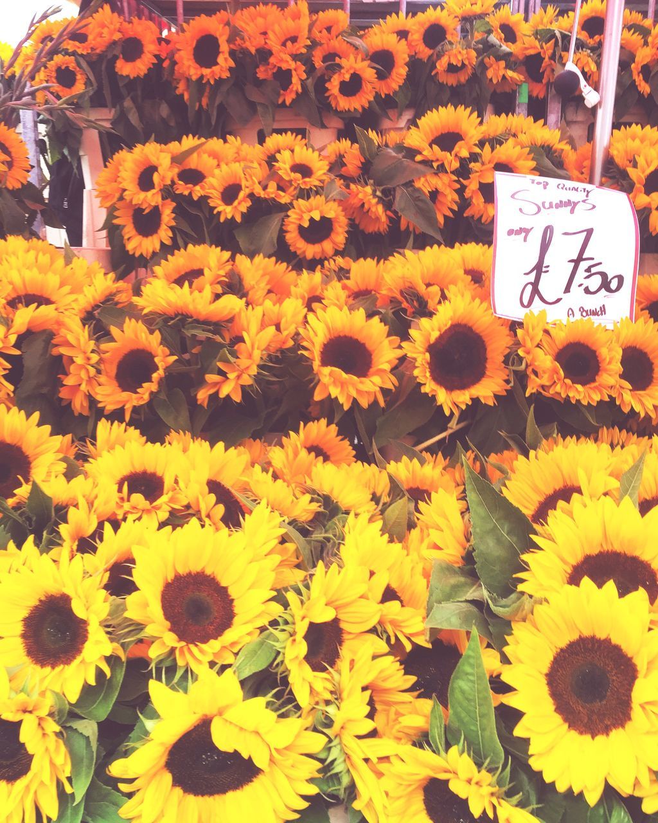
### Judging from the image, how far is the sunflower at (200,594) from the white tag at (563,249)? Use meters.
0.75 m

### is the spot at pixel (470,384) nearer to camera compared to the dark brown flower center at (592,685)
no

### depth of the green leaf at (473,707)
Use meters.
0.88 m

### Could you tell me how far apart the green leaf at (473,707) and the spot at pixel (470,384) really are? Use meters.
0.53 m

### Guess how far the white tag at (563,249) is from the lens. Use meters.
1.43 m

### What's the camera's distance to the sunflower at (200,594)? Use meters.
0.97 m

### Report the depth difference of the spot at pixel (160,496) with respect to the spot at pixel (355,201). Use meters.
-0.72 m

